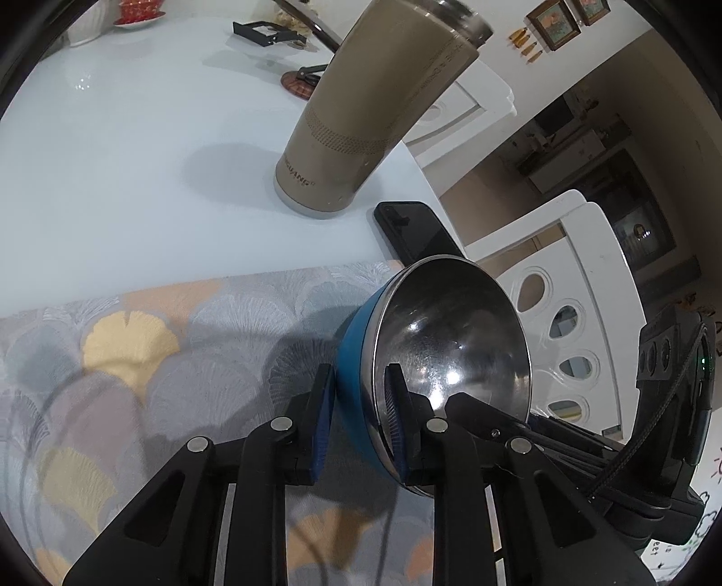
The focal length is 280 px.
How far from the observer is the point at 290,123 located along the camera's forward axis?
24.4 cm

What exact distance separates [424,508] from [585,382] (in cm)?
27.2

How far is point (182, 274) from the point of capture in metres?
0.141

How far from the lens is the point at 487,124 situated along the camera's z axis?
316 millimetres

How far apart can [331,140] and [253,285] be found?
0.101 m

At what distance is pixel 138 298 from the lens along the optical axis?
11.4 centimetres

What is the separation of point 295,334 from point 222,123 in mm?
213

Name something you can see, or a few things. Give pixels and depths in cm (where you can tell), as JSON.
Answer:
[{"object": "bowl", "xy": [455, 333], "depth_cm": 16.6}, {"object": "white table", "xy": [113, 157]}]

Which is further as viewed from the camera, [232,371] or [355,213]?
[355,213]

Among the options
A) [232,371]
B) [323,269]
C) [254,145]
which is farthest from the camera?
[254,145]

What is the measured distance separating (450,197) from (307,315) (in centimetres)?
226.2

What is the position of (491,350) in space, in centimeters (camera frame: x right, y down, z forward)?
(8.5, 3.2, 16.1)

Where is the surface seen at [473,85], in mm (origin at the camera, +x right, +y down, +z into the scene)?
(184, -344, 313)

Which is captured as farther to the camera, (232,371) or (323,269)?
(323,269)

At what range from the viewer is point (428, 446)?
71mm

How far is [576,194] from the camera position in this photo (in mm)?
247

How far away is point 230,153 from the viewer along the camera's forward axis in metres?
0.192

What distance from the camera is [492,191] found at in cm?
270.7
